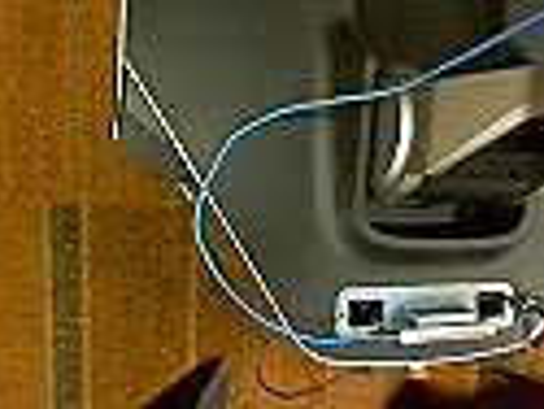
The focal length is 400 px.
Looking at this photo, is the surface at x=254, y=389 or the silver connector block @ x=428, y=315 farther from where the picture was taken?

The surface at x=254, y=389 is more distant.

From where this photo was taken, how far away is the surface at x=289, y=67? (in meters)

Looks like 0.39 m.

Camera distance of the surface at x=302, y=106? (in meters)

The depth is 0.37 m.

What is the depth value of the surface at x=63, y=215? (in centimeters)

It's about 66 cm away.

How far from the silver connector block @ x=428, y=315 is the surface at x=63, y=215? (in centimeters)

The distance is about 57 cm.

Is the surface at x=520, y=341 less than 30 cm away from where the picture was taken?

no

